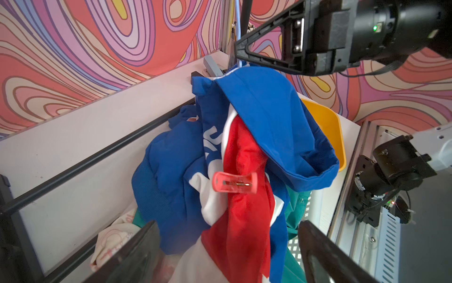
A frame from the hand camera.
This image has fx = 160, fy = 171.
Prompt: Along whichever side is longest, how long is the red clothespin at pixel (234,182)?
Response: Estimated 1.5 inches.

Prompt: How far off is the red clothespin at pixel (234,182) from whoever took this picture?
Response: Roughly 5.1 inches.

